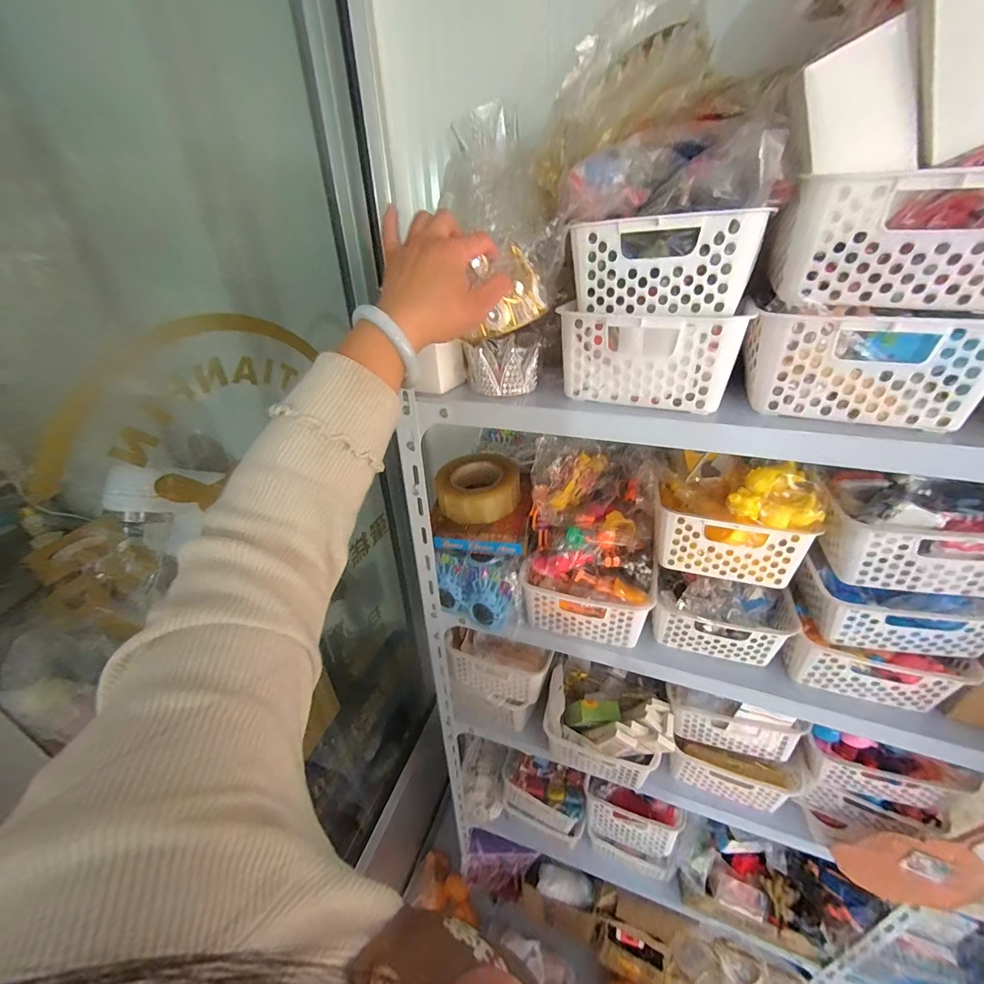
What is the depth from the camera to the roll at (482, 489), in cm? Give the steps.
Opposite edges: (433, 488), (521, 488)
Real span parallel to the image plane ≈ 13.8 cm
Apparent span = 521 - 433 = 88 px
Focal length ≈ 420 px
Distance from the camera = focal length * real span / apparent span = 420 * 13.8 / 88 = 65.9 cm
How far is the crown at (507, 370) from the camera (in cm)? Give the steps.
Opposite edges: (465, 366), (539, 366)
Real span parallel to the image plane ≈ 9.0 cm
Apparent span = 539 - 465 = 74 px
Distance from the camera = focal length * real span / apparent span = 420 * 9.0 / 74 = 51.1 cm
